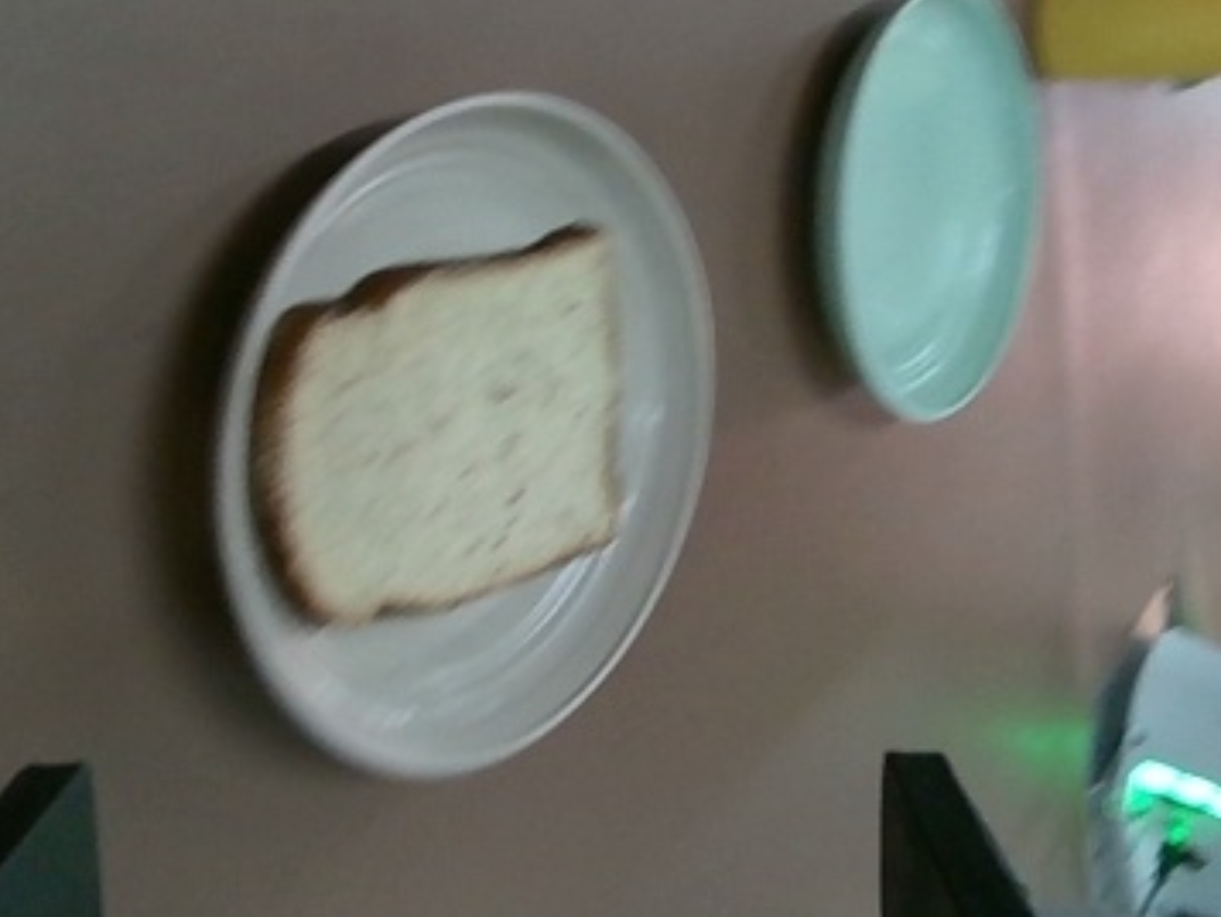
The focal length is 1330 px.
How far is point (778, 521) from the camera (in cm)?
56.5
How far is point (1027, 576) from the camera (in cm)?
79.3
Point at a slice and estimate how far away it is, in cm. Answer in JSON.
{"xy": [439, 405], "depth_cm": 38.0}
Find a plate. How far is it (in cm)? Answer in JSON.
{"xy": [415, 696], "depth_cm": 38.8}
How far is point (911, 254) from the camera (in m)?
0.63
